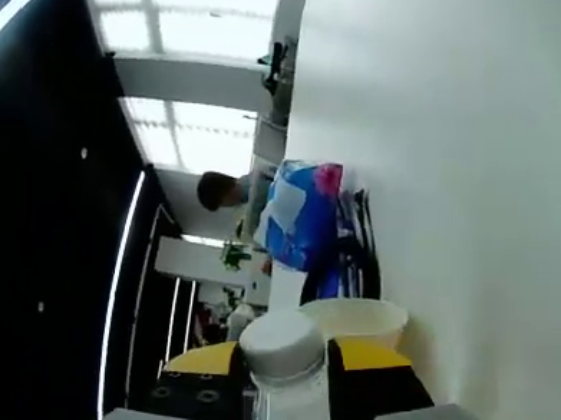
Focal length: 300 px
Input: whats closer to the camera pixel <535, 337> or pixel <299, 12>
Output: pixel <535, 337>
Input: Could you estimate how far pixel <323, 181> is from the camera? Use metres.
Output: 0.35 m
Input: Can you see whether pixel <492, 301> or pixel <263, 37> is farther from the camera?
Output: pixel <263, 37>
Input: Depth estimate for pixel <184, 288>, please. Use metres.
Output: 5.83 m
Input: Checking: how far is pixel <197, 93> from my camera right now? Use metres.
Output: 3.54 m
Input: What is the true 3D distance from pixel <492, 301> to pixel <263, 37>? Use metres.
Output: 3.04 m
